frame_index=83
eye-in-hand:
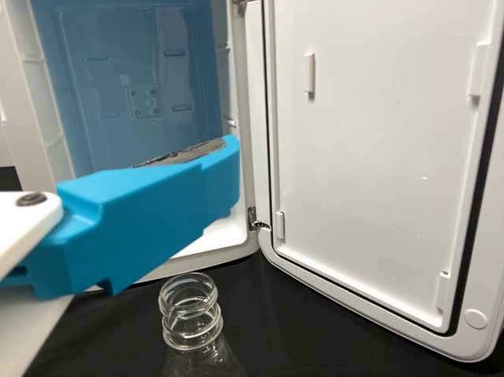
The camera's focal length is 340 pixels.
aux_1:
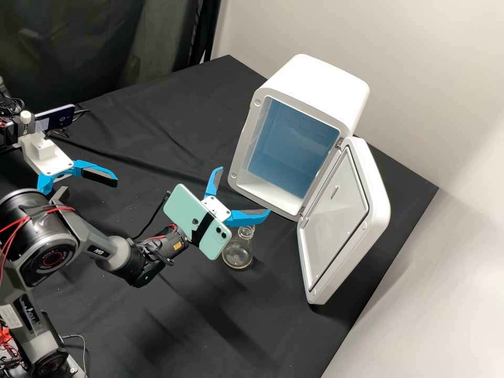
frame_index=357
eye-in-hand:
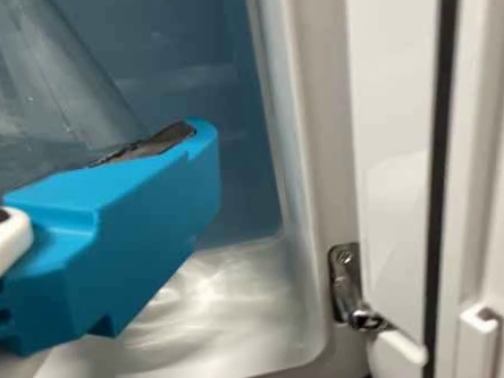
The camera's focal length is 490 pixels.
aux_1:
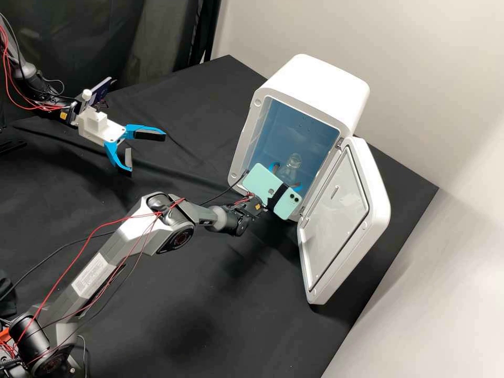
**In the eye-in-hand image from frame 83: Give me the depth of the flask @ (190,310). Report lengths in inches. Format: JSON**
{"result_in": 8.3}

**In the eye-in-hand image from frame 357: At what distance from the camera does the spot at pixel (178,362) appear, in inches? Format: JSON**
{"result_in": 7.9}

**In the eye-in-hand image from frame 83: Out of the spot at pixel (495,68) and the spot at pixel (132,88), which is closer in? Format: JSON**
{"result": "spot at pixel (495,68)"}

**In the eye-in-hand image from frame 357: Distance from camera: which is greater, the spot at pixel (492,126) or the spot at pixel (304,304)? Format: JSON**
{"result": "spot at pixel (304,304)"}

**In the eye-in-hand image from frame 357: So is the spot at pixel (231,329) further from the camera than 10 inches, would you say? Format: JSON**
{"result": false}

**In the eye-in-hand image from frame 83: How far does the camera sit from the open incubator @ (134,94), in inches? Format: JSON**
{"result_in": 21.6}

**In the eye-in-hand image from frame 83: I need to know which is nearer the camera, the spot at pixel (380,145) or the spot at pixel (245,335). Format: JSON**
{"result": "spot at pixel (380,145)"}

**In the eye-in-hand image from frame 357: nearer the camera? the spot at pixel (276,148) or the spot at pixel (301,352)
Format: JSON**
{"result": "spot at pixel (301,352)"}

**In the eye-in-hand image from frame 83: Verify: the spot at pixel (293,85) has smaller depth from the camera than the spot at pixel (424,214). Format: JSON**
{"result": false}

